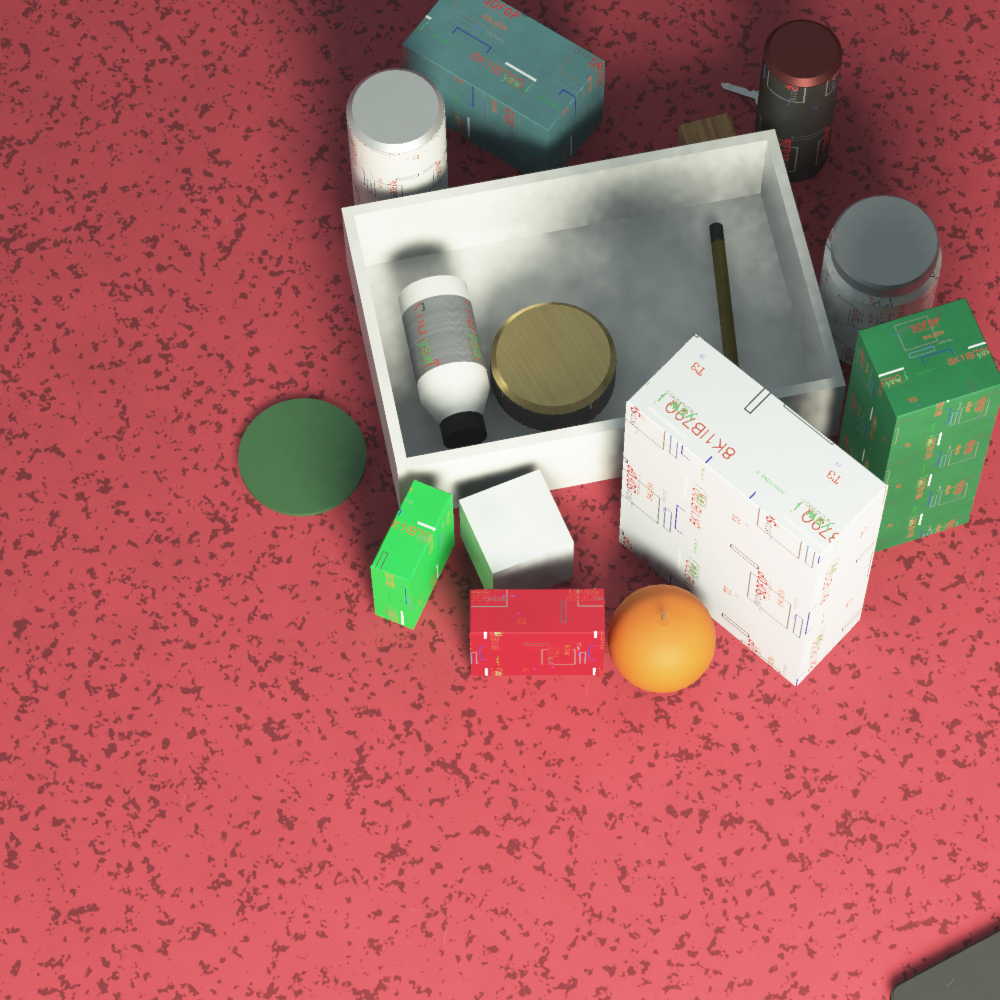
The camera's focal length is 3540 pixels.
(1) how far away is the box @ [413, 554] from the camera in this shot
Report lengths in metres. Roughly is fine.
Solution: The camera sees the box @ [413, 554] at a depth of 2.3 m.
(2) Please report the distance between the lens and the jar @ [878, 267]. Report lengths in metres. Roughly is fine.
Solution: The camera depth at the jar @ [878, 267] is 2.3 m.
(3) What's the depth of the spot at [274, 667] in this frame, in metres? Roughly is fine.
Solution: From the look of it, the spot at [274, 667] is 2.3 m from the camera.
(4) Distance of the spot at [577, 101] from the lens, in metres? Roughly is fine.
Solution: From the viewpoint of this photo, the spot at [577, 101] is 2.4 m away.
(5) Tell me the distance between the box @ [413, 554] and the spot at [577, 101]. Report lengths in metres. Roughly is fine.
Solution: Between the box @ [413, 554] and the spot at [577, 101], the distance is 0.4 m.
(6) Camera distance of the spot at [364, 893], in metres? Roughly is fine.
Solution: The z-distance from the camera to the spot at [364, 893] is 2.3 m.
(7) Tell me how far into the scene the spot at [791, 565] sits, measured from the camera. Report lengths in metres. Roughly is fine.
Solution: The estimated depth of the spot at [791, 565] from the camera is 2.2 m.
